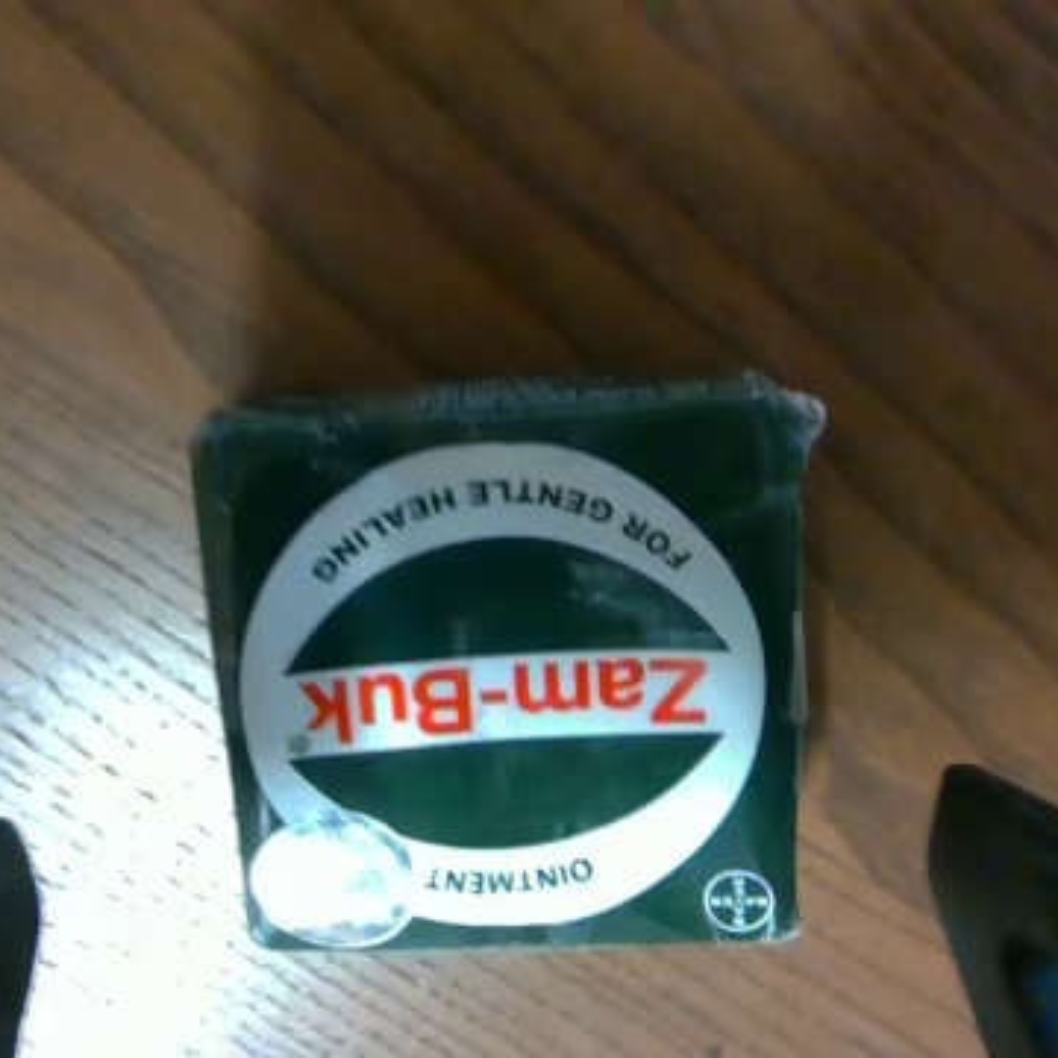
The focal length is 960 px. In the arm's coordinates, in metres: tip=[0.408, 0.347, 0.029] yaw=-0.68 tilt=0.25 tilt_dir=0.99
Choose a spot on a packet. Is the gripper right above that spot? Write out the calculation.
Packet: pixel (501, 548)
Where the gripper would land: (451, 816)
Offset right in the picture ≈ 0.005 m
Offset up in the picture ≈ 0.031 m
Picture right, in the arm's axes = (cos(yaw), sin(yaw)) = (cos(-0.68), sin(-0.68)) = (0.778, -0.629)
Picture up, in the arm's axes = (-sin(yaw), cos(yaw)) = (0.629, 0.778)
Move = offset right × picture right + offset up × picture up = 0.005 × (0.778, -0.629) + 0.031 × (0.629, 0.778) = (0.023, 0.021) m
Goal = tip + move = (0.408, 0.347) + (0.023, 0.021) = (0.431, 0.368) m
Length of the move = √(0.023² + 0.021²) = 0.031 m
Lined up (within 0.02 m)? 0.031 ≥ 0.02, so no
